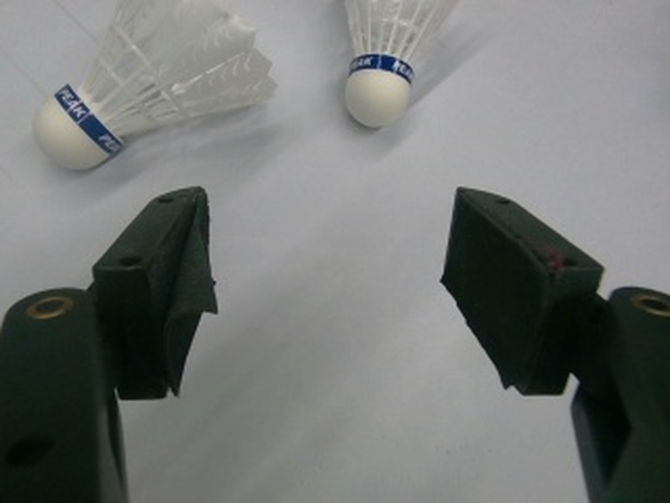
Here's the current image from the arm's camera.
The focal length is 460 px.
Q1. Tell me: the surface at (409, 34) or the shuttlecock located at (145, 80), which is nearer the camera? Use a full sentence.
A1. From the camera's viewpoint, the closer of the surface at (409, 34) and the shuttlecock located at (145, 80) is the shuttlecock located at (145, 80).

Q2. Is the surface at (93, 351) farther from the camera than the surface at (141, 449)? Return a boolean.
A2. False

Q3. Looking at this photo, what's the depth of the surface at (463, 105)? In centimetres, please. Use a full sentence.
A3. From the lens, the surface at (463, 105) is about 21.0 cm away.

